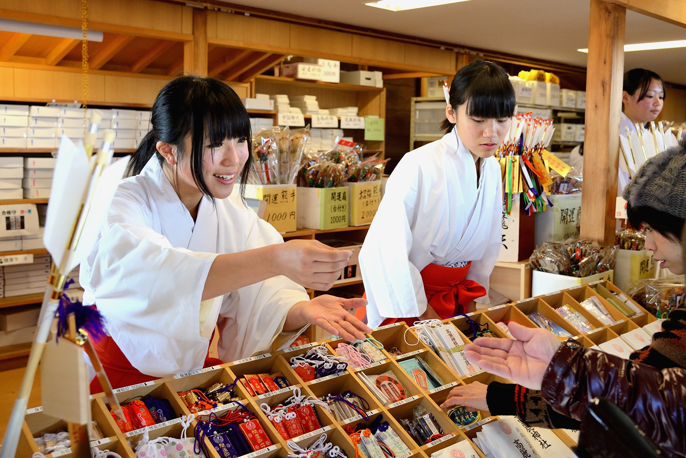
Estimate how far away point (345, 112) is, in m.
5.578
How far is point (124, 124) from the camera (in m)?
4.094
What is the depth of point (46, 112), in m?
3.789
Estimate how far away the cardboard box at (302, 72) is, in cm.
502.0
